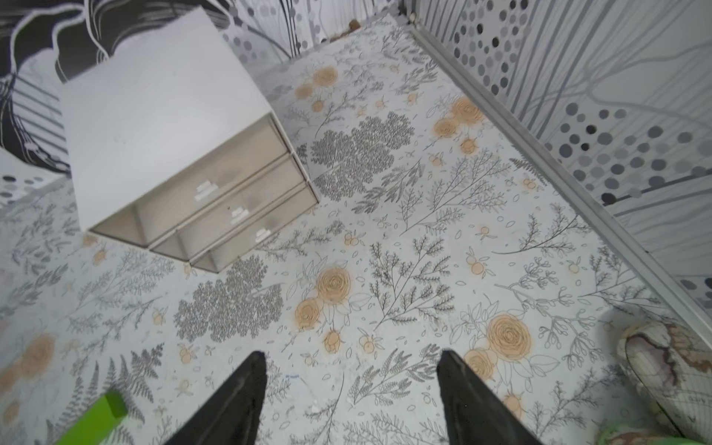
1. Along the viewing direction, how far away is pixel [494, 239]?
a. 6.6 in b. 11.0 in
b
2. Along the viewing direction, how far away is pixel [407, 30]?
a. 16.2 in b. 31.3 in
a
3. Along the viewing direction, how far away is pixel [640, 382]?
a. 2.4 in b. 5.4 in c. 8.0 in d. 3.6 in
c
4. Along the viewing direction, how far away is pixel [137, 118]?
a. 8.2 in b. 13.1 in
a
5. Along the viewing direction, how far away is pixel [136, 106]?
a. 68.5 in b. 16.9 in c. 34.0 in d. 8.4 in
d
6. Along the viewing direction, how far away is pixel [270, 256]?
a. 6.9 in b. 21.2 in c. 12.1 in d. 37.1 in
c
